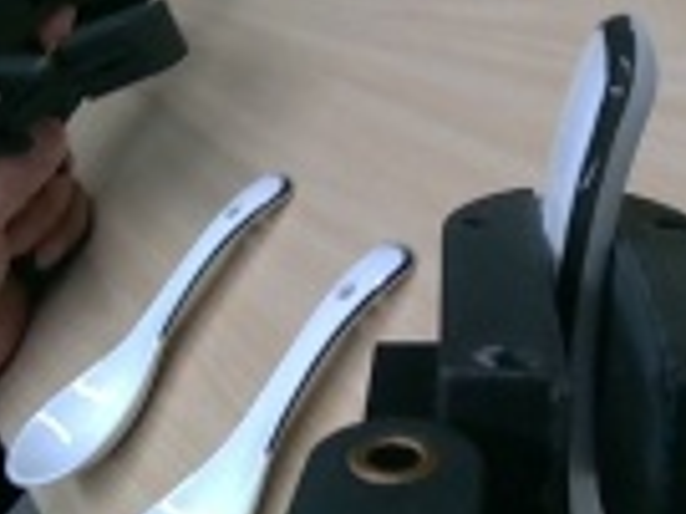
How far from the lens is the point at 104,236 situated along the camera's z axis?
0.471 metres

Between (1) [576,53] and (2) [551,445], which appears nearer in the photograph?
(2) [551,445]

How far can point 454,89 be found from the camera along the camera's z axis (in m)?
0.346

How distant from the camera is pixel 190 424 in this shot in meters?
0.365

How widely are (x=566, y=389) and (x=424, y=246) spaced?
0.246 metres

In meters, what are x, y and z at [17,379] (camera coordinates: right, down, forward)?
(-0.131, 0.049, 0.468)

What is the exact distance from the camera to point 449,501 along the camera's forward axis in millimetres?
67

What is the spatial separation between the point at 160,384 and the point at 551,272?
308mm

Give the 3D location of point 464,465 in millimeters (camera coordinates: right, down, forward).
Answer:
(8, 13, 70)

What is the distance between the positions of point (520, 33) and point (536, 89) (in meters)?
0.026

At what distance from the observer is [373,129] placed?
36.7 centimetres

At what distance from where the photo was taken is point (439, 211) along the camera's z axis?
1.063ft

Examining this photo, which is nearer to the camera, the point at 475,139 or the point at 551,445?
the point at 551,445

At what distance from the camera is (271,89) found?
431 millimetres

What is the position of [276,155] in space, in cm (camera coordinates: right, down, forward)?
(-2.3, -3.7, 40.3)

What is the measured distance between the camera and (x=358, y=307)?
0.317 meters

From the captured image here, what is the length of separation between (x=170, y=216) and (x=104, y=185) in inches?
2.73

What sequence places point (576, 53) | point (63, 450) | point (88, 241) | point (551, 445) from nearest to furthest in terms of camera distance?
point (551, 445) → point (576, 53) → point (63, 450) → point (88, 241)

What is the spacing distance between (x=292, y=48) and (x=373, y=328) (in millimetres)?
153

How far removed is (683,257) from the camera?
89 mm

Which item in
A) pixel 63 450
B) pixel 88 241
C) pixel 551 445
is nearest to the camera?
pixel 551 445

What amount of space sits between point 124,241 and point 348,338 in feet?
0.524
